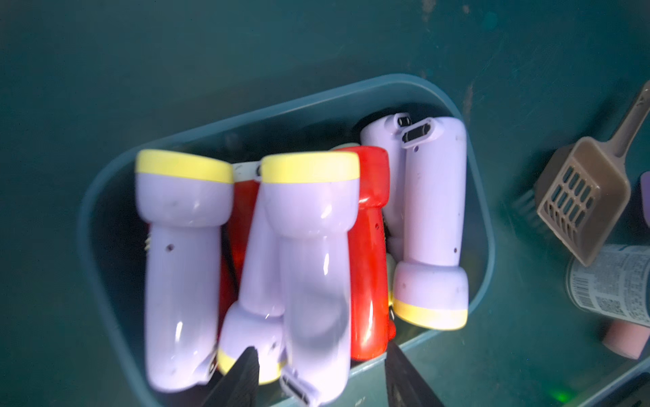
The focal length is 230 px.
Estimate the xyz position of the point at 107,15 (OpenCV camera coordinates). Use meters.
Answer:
(-0.164, -0.141, 0.174)

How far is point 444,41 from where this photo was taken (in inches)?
8.62

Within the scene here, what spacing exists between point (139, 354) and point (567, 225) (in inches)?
15.01

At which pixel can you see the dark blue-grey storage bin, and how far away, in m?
(105,211), 0.126 m

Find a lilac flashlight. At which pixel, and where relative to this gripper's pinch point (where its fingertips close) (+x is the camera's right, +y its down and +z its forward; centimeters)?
(309, 264), offset (-0.6, -2.7, 1.1)

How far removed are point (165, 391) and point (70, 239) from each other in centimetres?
14.0

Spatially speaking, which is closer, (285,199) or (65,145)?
(285,199)

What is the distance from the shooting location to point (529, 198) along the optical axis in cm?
24.1

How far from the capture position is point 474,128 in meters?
0.227

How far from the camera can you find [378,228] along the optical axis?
0.139 m

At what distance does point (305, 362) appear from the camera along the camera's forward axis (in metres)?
0.111

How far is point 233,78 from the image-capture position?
19.0cm

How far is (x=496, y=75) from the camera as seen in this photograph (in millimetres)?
229

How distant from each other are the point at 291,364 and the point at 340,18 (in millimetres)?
251

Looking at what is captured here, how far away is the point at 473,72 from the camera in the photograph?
225 mm

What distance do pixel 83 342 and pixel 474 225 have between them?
0.313 m

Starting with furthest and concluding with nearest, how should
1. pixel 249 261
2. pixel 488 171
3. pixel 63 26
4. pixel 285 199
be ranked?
pixel 488 171 → pixel 63 26 → pixel 249 261 → pixel 285 199

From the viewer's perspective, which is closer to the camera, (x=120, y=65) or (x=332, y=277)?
(x=332, y=277)

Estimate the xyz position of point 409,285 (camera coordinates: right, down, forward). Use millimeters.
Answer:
(55, 43, 143)
